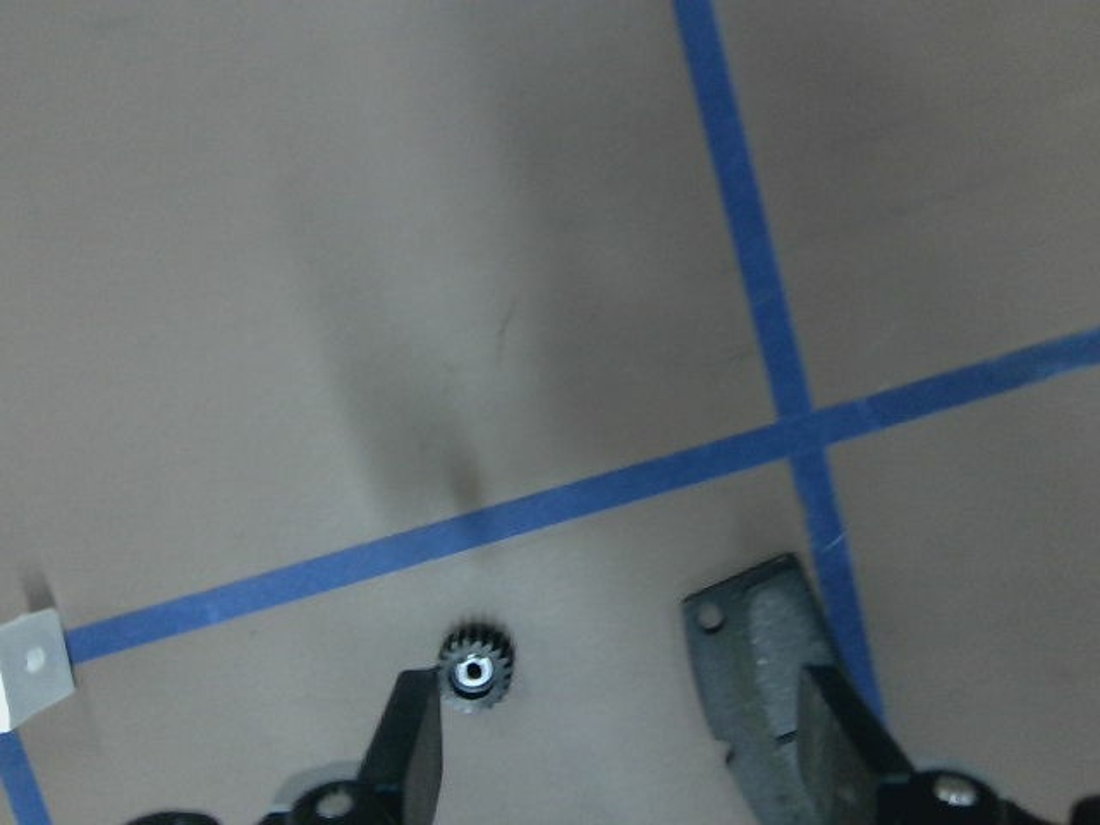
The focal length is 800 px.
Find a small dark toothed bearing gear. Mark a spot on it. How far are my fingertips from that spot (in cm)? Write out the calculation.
Where the fingertips would meet: at (616, 701), depth ≈ 16.0 cm
Small dark toothed bearing gear: at (475, 653), depth ≈ 22.0 cm
Ahead = object depth - fingertip depth = 22.0 - 16.0 = 6.0 cm
Right of the fingertips ≈ -3.4 cm
Down from the fingertips ≈ 0.8 cm
Distance = √(ahead² + right² + down²) = √(6.0² + (-3.4)² + 0.8²) = 6.9 cm
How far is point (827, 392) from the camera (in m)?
0.219
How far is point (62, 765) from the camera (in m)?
0.232
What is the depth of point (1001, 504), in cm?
22.3
